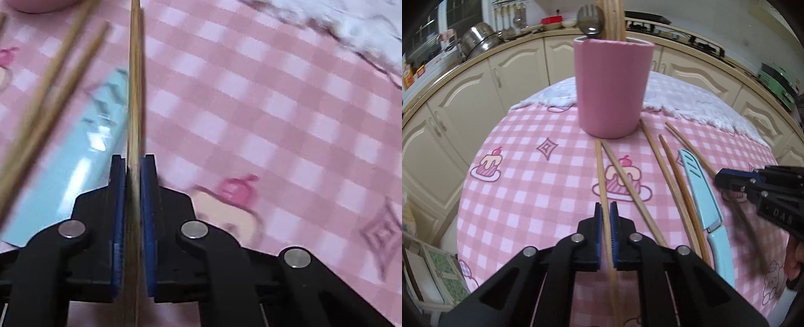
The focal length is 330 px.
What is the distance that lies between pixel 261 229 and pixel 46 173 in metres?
0.09

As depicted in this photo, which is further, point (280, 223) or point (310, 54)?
point (310, 54)

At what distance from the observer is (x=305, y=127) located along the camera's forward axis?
14.5 centimetres

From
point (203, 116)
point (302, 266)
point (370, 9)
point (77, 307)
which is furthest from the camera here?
point (370, 9)

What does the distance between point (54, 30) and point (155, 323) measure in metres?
0.16

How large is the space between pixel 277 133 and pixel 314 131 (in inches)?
0.70

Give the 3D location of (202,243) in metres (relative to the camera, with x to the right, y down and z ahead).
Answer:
(0.001, 0.020, 0.083)

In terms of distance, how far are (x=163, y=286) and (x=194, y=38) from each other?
0.13m

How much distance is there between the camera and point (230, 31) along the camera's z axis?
162 mm

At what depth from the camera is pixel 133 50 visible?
15.2 centimetres

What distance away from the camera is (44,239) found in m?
0.08

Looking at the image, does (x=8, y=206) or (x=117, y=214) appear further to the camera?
(x=8, y=206)

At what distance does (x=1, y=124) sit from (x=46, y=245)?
0.10 metres

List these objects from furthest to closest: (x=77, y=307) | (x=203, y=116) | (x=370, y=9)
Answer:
(x=370, y=9), (x=203, y=116), (x=77, y=307)

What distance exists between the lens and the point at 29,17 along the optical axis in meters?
0.17

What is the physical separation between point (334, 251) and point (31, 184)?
13.2 centimetres

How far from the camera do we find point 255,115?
0.15m

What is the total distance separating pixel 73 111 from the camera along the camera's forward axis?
0.478ft

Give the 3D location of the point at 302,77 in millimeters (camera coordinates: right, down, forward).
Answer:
(50, -39, 154)

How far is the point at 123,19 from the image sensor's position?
164 mm

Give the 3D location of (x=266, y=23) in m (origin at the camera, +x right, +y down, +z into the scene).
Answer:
(0.037, -0.072, 0.164)

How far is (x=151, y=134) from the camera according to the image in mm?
143

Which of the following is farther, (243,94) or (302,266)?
(243,94)
